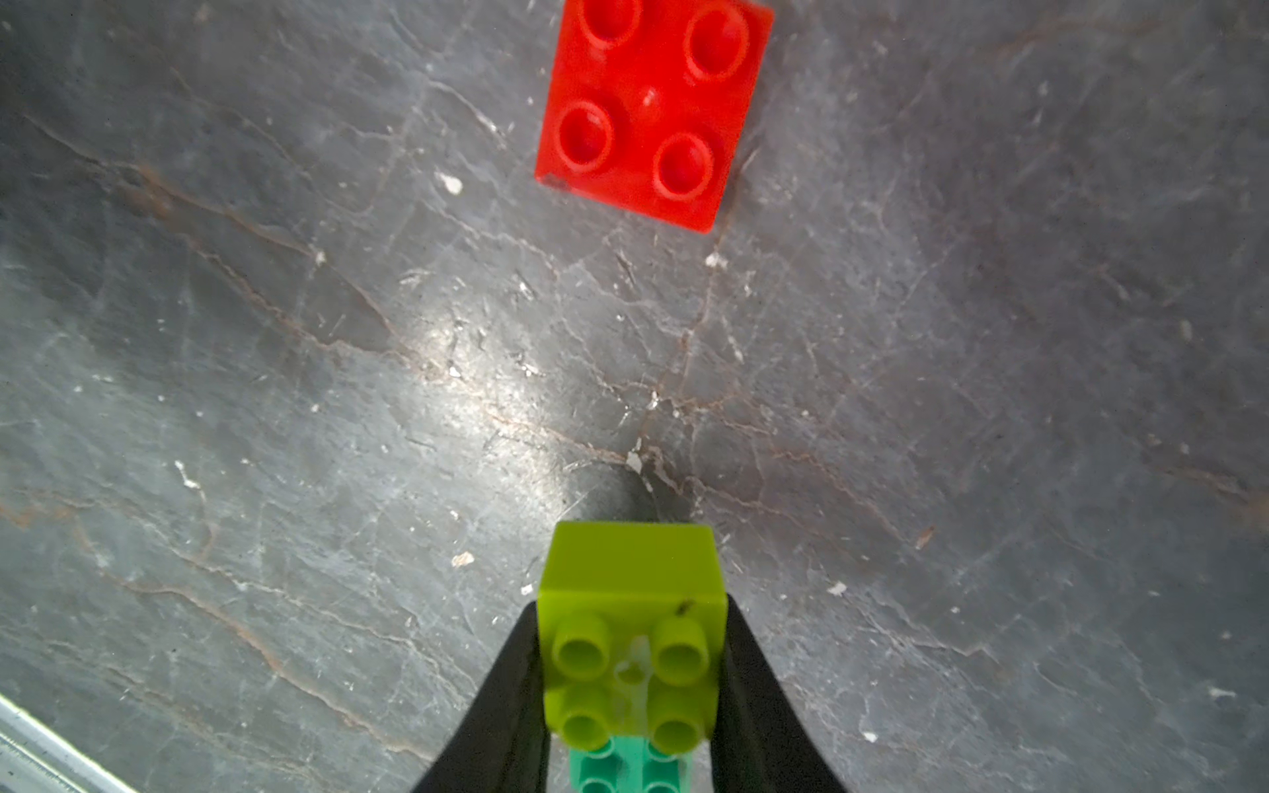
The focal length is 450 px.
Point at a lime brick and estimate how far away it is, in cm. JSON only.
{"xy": [632, 599], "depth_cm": 7.5}
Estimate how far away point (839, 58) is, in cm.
8.4
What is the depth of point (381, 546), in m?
0.120
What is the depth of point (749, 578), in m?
0.119
